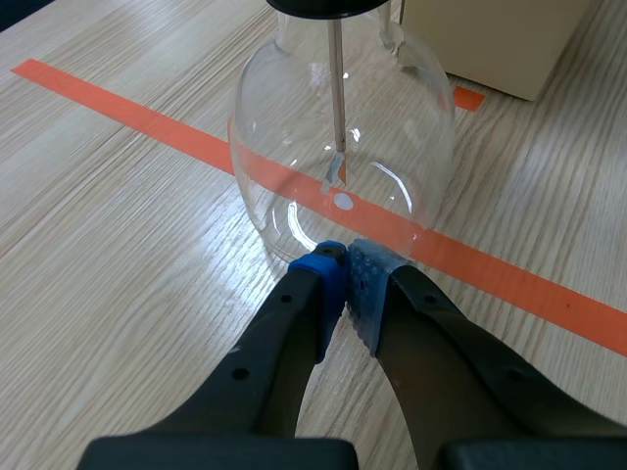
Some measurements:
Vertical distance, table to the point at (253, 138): 2.8 inches.
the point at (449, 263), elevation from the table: 0.0 inches.
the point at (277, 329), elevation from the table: 3.1 inches.
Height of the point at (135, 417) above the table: 0.0 inches.
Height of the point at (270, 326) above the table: 3.1 inches.
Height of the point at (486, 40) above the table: 1.2 inches.
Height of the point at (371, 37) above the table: 4.1 inches.
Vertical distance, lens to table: 6.7 inches.
